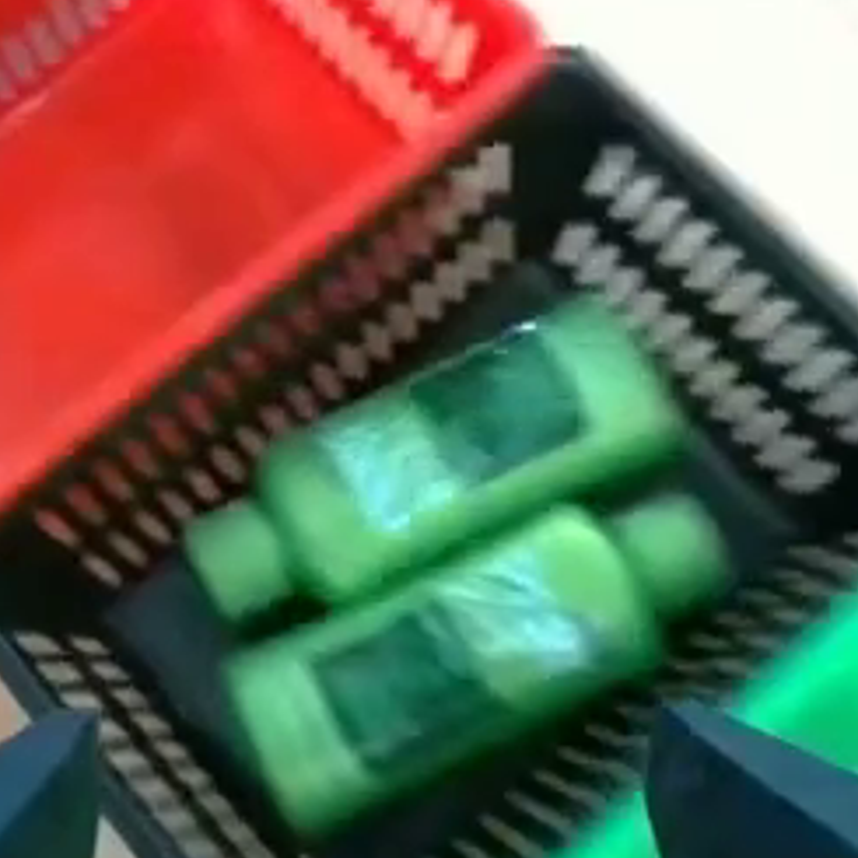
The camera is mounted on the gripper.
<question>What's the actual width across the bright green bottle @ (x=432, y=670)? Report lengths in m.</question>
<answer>0.035 m</answer>
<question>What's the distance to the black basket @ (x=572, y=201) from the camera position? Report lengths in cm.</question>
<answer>23.1 cm</answer>
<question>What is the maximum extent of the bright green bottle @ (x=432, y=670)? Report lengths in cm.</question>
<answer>9.8 cm</answer>
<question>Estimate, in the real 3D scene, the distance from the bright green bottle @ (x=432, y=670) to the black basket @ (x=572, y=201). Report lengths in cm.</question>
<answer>10.0 cm</answer>
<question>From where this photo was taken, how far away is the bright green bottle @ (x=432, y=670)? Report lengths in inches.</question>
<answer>8.5 in</answer>
